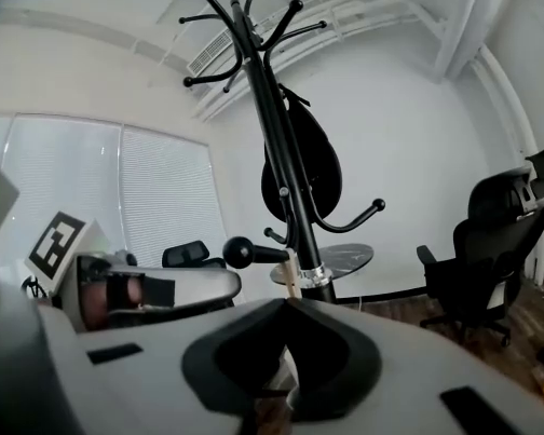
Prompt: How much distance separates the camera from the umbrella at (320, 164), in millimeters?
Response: 247 mm.

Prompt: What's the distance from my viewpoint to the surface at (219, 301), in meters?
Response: 0.11 m from the camera.

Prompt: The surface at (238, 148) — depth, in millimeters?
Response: The depth is 2154 mm.

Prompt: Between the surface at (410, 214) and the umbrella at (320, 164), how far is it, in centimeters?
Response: Approximately 144 cm.

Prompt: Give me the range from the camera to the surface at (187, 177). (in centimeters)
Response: About 177 cm.

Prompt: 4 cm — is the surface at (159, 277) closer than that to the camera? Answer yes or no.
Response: no

